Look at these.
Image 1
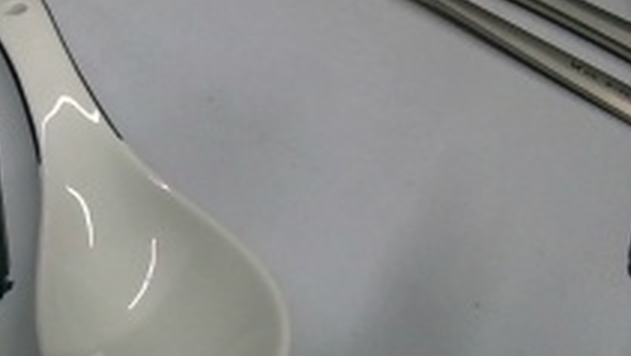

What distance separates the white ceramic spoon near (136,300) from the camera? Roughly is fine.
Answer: 125 mm.
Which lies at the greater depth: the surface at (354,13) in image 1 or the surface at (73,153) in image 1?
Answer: The surface at (354,13) in image 1.
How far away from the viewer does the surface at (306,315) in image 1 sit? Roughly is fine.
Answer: 142 mm.
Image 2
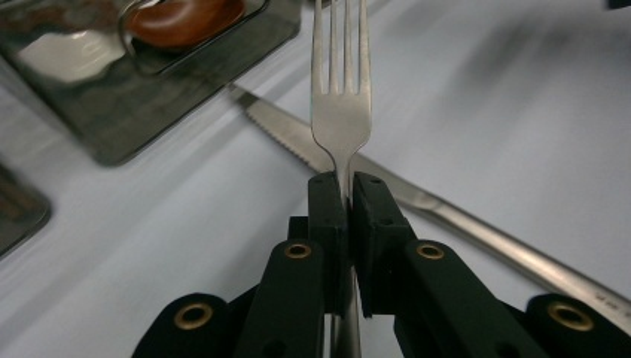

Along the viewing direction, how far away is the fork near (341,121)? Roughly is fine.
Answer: 124 mm.
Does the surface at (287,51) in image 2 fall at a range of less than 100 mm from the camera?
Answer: No.
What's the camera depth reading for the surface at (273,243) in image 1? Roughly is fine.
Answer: 150 mm.
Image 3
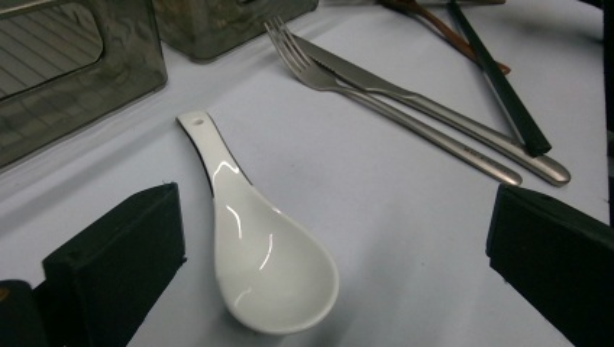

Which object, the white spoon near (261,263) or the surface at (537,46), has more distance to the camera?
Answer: The surface at (537,46).
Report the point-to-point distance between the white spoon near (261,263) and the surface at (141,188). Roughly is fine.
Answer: 72 mm.
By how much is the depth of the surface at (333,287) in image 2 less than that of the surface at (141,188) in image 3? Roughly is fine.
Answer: 70 mm.
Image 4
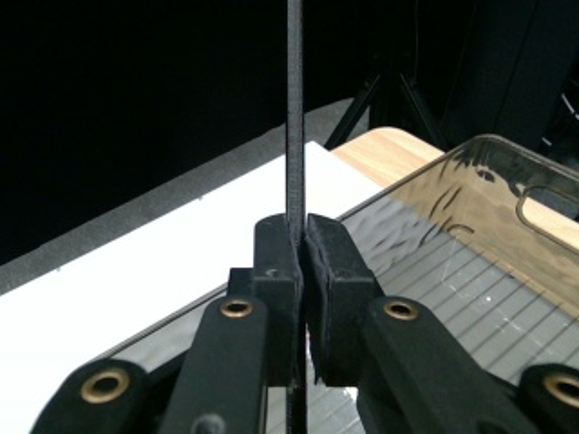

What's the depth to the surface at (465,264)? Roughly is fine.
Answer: 266 mm.
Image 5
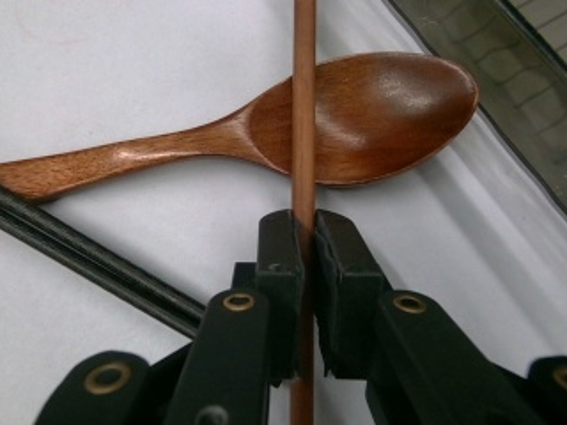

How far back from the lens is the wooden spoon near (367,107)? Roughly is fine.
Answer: 117 mm.
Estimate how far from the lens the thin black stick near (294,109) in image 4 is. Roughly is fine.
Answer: 110 mm.
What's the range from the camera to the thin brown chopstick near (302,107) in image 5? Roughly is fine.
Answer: 102 mm.
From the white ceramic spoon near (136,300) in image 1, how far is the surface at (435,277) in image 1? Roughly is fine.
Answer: 68 mm.
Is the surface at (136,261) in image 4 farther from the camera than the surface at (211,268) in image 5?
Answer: Yes.
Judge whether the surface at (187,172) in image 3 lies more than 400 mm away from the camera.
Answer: No.
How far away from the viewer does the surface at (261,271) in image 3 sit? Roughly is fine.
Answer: 122 mm.
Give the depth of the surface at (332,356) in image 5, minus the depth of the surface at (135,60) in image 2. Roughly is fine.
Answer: -57 mm.
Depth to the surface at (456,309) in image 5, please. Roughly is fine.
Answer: 112 mm.
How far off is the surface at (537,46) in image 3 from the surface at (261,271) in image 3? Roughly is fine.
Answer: 363 mm.
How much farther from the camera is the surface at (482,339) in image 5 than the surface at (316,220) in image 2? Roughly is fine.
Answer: 28 mm.
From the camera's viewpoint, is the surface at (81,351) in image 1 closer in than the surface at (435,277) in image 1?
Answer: Yes.
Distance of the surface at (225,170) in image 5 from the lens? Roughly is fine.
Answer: 122 mm.
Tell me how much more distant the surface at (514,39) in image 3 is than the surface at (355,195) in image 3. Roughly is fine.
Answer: 155 mm.
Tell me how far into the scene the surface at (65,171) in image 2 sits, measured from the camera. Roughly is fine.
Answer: 152 mm.
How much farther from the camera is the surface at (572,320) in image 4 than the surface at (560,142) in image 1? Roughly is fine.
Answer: 49 mm.
